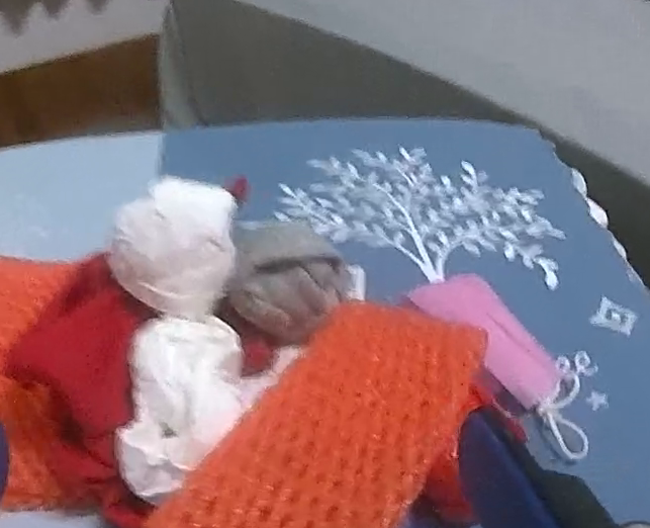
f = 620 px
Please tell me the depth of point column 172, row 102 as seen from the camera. Its depth is about 1.68 m.
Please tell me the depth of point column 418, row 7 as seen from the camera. Its depth is about 1.09 m.
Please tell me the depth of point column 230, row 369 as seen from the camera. Its depth is about 0.23 m.
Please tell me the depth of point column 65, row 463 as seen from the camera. Its depth is about 0.20 m.
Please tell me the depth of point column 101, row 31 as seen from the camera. Its depth is about 2.00 m.
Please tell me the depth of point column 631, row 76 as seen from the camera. Its depth is about 0.82 m.
